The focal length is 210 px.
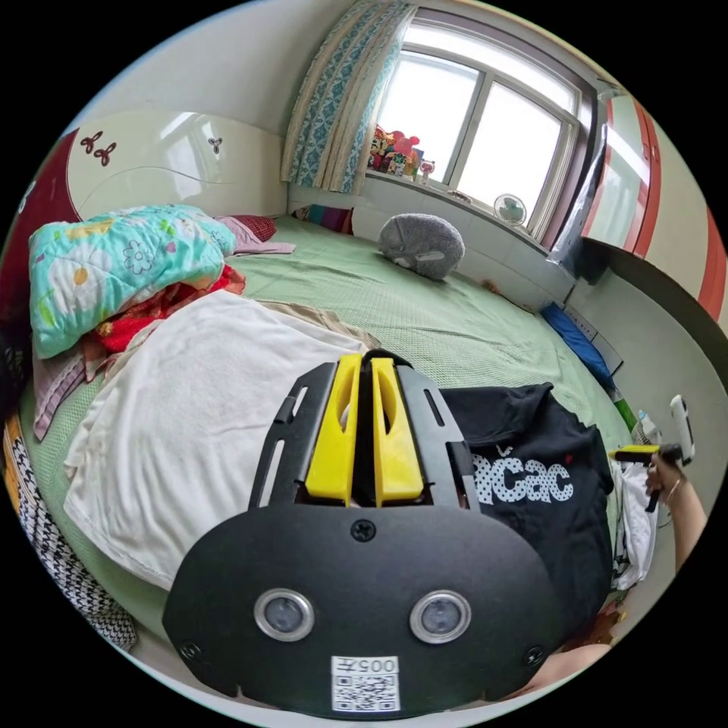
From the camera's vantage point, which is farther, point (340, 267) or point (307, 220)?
point (307, 220)

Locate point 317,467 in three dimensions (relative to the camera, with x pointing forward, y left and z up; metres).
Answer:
(0.066, 0.017, -0.033)

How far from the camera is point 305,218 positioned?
124.7 cm

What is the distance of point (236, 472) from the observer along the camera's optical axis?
136 millimetres

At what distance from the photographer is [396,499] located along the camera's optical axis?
0.06m

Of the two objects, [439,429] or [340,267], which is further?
[340,267]

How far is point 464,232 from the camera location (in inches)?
45.67

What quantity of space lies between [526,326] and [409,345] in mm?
913

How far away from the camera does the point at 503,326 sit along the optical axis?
0.81 meters

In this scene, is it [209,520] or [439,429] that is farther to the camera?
[209,520]

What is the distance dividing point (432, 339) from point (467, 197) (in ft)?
4.22

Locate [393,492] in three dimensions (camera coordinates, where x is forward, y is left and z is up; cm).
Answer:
(6.1, -0.8, -3.9)

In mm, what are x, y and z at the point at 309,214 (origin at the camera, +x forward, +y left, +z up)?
(1230, 407, 1086)

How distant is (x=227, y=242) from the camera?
0.45 meters

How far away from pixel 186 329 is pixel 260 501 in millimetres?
201

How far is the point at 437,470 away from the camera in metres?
0.07

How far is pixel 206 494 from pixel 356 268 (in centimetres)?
82.8

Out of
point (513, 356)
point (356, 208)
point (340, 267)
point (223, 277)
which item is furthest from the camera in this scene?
point (356, 208)

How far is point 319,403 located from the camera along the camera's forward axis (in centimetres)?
8.9

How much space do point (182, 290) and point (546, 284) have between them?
2045 mm

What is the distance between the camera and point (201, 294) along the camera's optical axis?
1.186 ft

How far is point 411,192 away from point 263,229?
37.31 inches

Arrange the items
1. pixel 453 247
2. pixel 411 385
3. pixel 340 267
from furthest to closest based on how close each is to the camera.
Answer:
pixel 453 247 → pixel 340 267 → pixel 411 385
